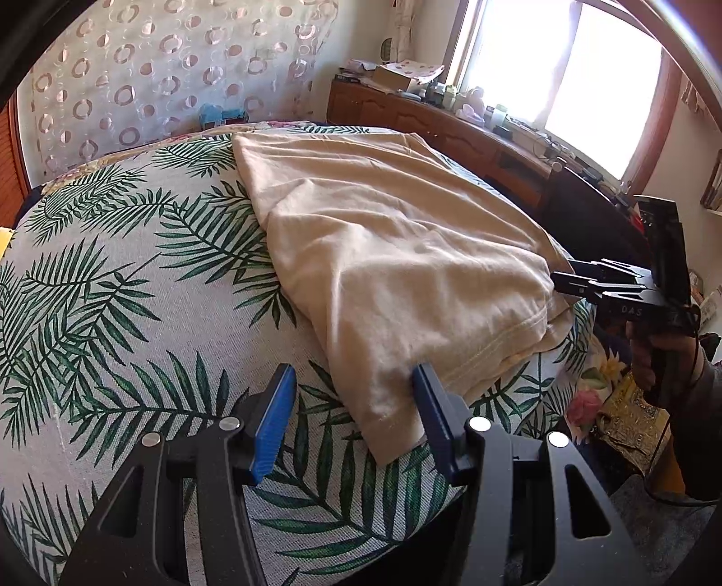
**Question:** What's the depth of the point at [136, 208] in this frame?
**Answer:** About 18.5cm

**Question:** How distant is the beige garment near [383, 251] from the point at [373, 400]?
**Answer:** About 8.5cm

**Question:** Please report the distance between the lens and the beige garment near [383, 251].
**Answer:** About 15.7cm

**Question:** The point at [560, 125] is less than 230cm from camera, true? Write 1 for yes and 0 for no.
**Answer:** 1

